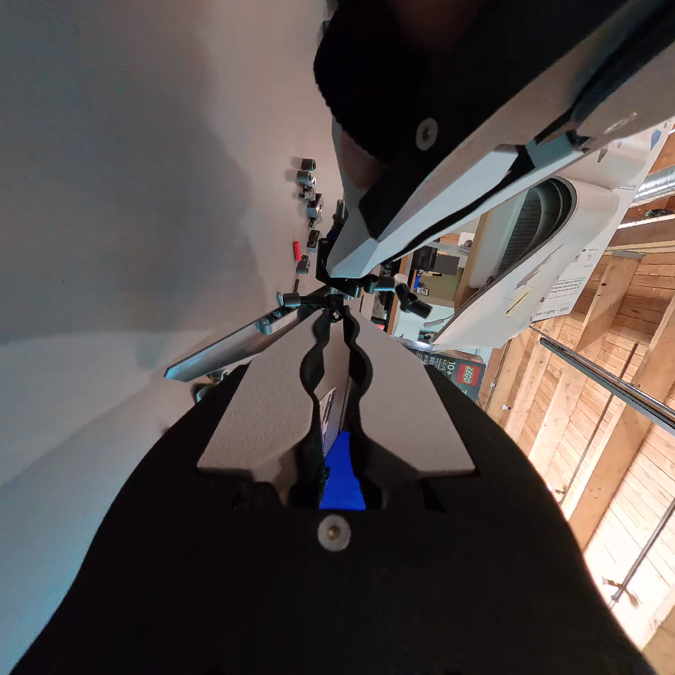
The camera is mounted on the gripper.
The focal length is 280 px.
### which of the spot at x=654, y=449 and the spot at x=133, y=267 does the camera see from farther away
the spot at x=654, y=449

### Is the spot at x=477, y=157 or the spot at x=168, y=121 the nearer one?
the spot at x=477, y=157

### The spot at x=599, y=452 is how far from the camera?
316.7 centimetres

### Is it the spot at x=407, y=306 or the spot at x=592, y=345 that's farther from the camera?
the spot at x=592, y=345

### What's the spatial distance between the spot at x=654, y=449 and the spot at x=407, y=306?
432.4 centimetres

